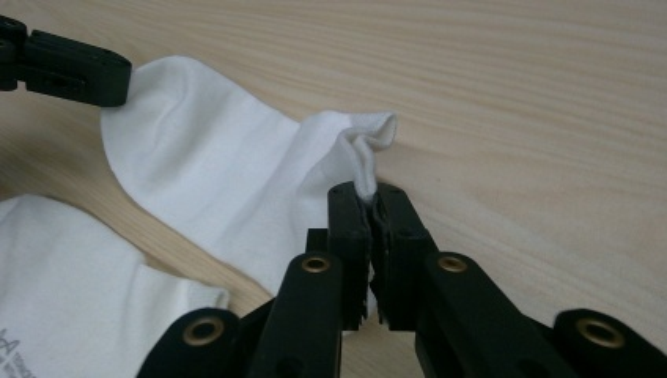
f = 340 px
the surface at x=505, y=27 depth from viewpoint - 0.20 m
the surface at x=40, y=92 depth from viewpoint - 0.16 m
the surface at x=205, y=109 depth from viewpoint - 0.19 m
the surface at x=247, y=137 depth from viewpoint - 0.18 m
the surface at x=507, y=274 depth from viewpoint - 0.13 m
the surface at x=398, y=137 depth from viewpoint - 0.17 m
